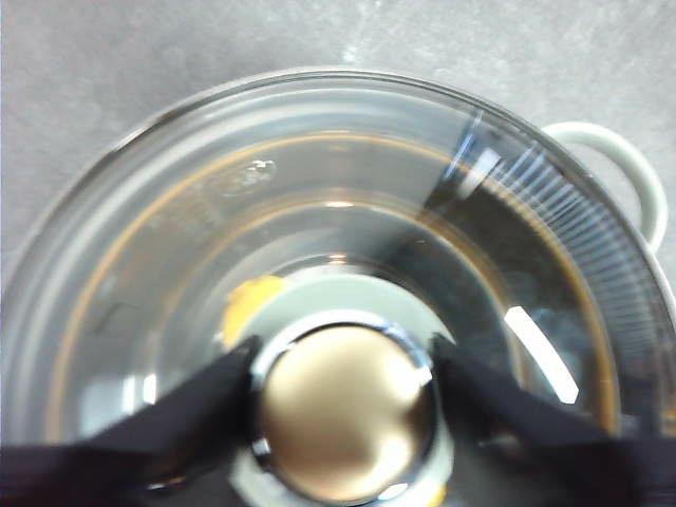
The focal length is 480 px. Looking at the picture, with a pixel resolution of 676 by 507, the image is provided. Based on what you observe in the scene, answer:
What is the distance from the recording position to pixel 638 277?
0.164 meters

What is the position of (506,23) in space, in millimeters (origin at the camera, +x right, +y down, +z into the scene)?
(105, -151, 315)

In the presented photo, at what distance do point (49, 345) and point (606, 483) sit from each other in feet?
0.539

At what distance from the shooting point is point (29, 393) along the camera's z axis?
154 mm

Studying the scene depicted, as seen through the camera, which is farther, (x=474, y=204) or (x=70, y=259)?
(x=474, y=204)

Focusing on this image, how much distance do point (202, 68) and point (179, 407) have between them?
0.261 meters

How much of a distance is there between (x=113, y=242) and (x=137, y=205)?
15mm

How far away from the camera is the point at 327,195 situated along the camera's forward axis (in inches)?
7.65

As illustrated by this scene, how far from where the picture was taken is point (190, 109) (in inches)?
6.45

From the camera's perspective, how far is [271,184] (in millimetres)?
188

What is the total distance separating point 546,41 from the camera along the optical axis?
1.033 feet

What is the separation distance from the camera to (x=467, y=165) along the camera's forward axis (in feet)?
0.584

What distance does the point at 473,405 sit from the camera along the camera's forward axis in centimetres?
10.1

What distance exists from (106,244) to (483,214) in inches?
5.42

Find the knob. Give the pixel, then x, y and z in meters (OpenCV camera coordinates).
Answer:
(348, 409), at (0.000, 0.032, 0.100)

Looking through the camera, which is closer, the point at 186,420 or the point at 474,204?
the point at 186,420

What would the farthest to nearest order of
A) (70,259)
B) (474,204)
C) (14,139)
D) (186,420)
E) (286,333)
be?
(14,139)
(474,204)
(70,259)
(286,333)
(186,420)

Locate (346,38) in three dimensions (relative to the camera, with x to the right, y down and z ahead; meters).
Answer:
(0.001, -0.138, 0.308)
